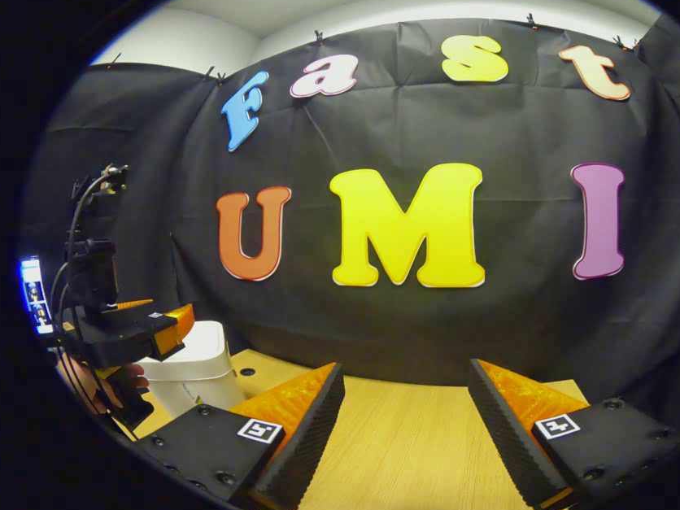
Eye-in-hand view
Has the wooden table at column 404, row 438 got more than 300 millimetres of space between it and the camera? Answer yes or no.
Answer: yes
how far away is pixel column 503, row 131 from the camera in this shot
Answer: It's roughly 453 millimetres from the lens.
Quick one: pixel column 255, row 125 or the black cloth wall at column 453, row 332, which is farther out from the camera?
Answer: That's pixel column 255, row 125.
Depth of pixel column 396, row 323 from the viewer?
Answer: About 584 millimetres from the camera.
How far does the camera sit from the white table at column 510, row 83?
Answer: I can't tell, because I don't see any white table.
